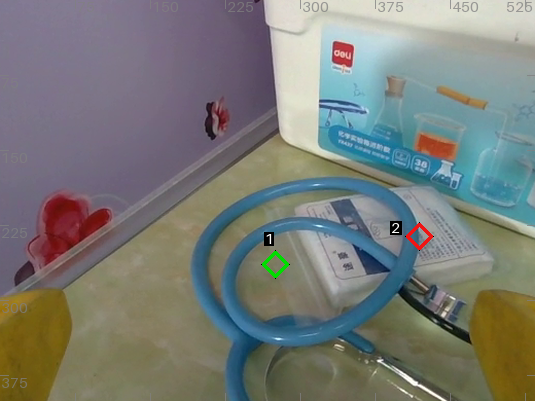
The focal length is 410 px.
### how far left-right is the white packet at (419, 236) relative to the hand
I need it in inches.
right: 3.1 in

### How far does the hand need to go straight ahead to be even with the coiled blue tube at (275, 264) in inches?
about 4.3 in

